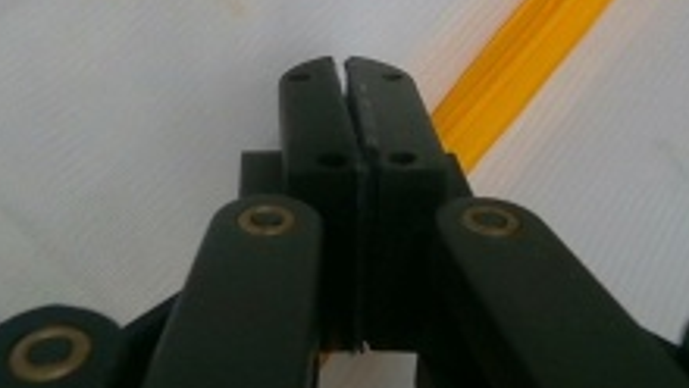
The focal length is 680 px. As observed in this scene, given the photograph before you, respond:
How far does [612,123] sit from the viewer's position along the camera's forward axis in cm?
12.1

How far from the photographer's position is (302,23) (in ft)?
0.377

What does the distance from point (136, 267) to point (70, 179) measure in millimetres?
17

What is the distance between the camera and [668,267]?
117 mm

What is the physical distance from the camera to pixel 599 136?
0.120m

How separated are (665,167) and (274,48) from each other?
2.79 inches

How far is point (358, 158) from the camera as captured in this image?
80 millimetres

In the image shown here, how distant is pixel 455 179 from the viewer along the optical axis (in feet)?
0.283

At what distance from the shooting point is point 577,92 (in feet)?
0.398

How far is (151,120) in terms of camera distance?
10.7 centimetres

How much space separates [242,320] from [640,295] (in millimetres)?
80

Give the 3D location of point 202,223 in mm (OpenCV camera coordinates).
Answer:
(-22, 5, 105)

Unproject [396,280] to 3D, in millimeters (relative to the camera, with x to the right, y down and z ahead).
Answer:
(6, 10, 83)

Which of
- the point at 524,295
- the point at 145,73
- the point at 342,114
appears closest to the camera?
the point at 524,295

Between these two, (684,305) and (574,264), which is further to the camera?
(684,305)

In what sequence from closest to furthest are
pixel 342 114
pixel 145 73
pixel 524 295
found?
pixel 524 295, pixel 342 114, pixel 145 73

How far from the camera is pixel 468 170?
11.1cm

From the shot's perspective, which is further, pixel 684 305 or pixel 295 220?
pixel 684 305

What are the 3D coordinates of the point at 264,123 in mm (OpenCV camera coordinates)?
(-13, -12, 110)

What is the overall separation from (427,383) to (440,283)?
0.016 meters

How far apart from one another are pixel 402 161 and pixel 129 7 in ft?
0.192

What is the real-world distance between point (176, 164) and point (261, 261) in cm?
4.4

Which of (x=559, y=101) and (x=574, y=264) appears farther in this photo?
(x=559, y=101)
